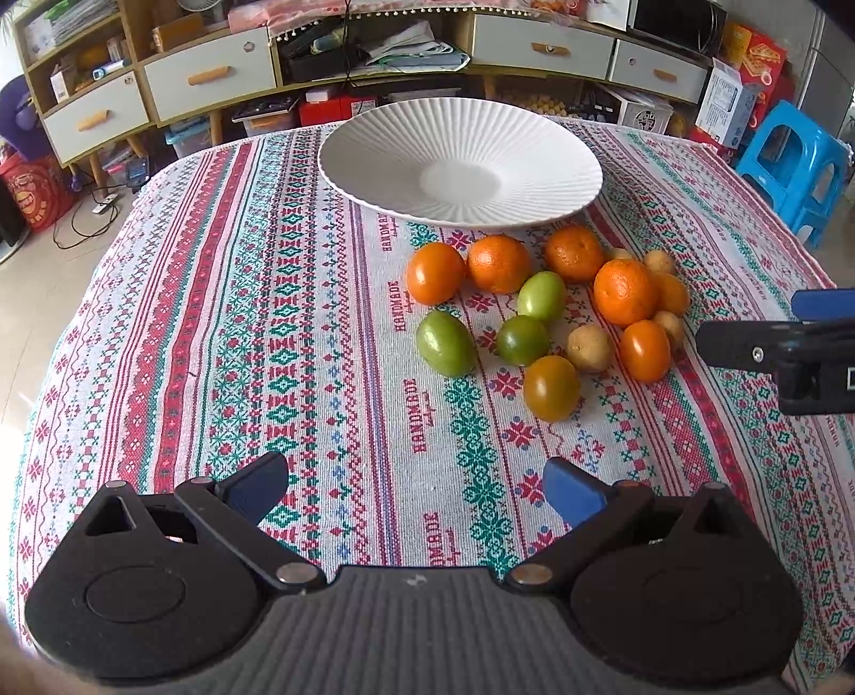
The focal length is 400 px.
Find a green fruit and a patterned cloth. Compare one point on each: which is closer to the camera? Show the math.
Green fruit: pixel (443, 341), depth ~ 18.8 cm
Patterned cloth: pixel (247, 317), depth ~ 22.8 cm
Comparison: 18.8 < 22.8
Answer: green fruit
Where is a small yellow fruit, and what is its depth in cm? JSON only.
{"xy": [589, 344], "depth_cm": 18.7}
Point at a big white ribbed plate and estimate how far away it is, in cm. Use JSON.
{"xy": [443, 162], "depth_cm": 30.2}
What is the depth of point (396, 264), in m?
0.249
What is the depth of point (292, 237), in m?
0.263
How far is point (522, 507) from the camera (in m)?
0.166
